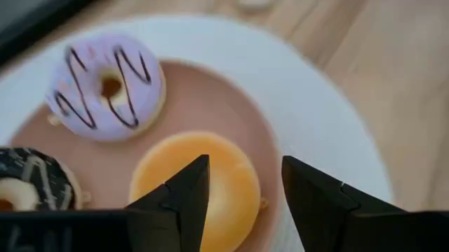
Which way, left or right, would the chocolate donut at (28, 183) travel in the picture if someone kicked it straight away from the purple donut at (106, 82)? left
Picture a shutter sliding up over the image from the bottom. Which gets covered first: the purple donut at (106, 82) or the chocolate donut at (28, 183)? the chocolate donut
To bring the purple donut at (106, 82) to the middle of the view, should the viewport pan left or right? left
